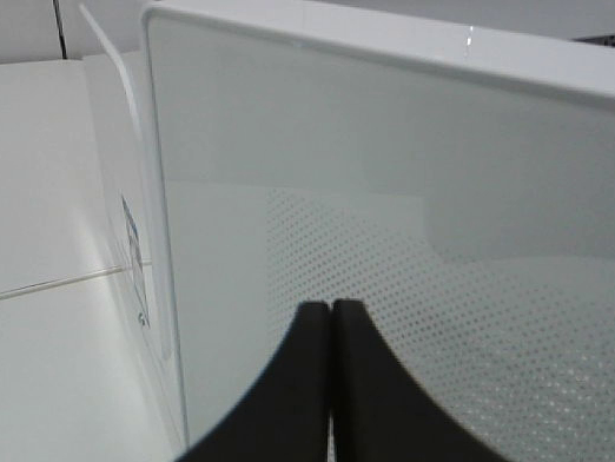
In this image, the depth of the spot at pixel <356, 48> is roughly 0.121 meters.
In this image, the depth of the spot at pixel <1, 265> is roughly 0.469 meters.
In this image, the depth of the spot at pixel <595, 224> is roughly 0.109 meters.
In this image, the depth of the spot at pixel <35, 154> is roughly 0.632 meters.
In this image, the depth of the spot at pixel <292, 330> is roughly 0.103 meters.
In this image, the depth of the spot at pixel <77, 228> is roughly 0.518 meters.
